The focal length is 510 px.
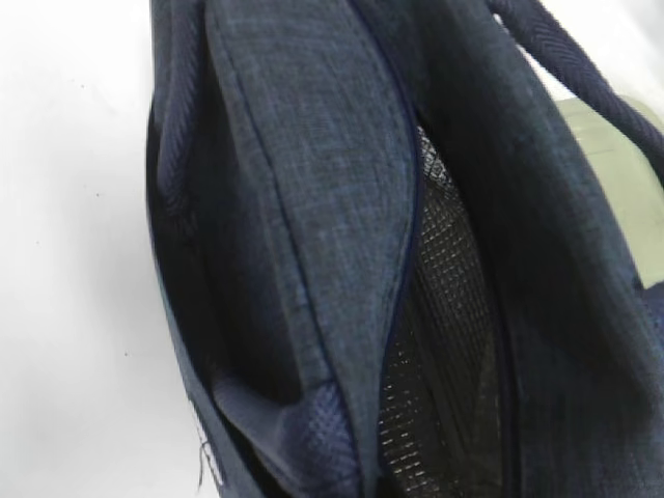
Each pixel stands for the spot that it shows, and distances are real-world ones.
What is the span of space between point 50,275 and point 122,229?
1.81 inches

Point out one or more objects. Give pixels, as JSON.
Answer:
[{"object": "lunch box", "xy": [612, 136]}, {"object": "lunch bag", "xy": [312, 208]}]

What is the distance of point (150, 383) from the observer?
11.34 inches

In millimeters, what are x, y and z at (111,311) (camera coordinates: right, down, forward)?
(-125, 45, 291)

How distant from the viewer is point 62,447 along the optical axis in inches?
10.96

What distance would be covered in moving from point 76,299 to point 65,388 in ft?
0.159

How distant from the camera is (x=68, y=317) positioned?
0.288 m

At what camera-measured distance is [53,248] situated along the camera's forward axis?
291 mm

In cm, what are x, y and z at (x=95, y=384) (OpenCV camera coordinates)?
(-13.1, 8.4, 28.5)

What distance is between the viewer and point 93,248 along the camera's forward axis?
29.4 cm

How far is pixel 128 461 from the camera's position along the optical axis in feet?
0.923

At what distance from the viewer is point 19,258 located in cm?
28.8

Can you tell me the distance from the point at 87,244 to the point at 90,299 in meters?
0.031

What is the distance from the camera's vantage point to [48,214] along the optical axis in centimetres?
29.2
